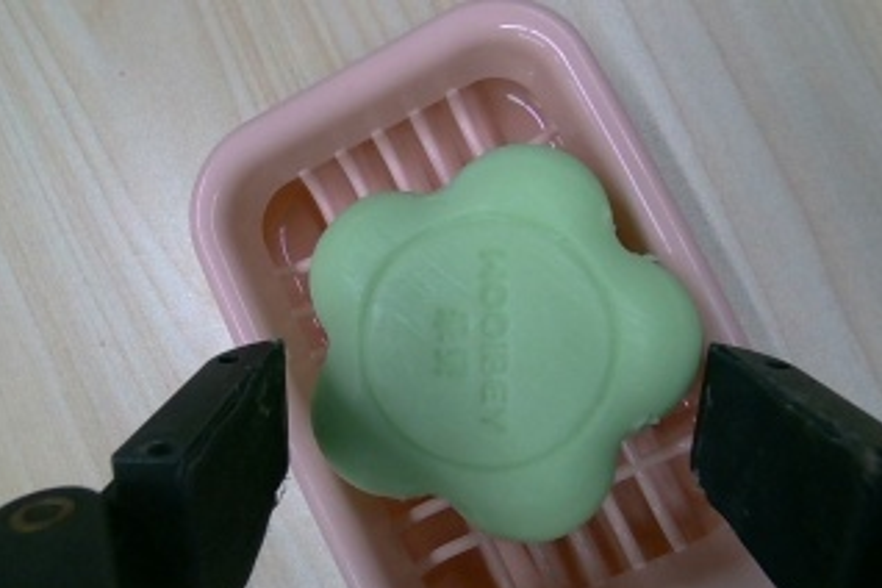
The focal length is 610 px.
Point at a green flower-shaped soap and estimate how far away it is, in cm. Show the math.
Location: (517, 331)
Edge pixels: (370, 490), (599, 187)
Size in pixels = sqrt((599 - 370)^2 + (490 - 187)^2) = 380 px
Physical size ≈ 6.1 cm
Distance = focal length * physical size / size in pixels = 610 * 6.1 / 380 = 9.8 cm
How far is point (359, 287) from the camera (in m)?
0.094
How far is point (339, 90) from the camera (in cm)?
11.5
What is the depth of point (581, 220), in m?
0.091
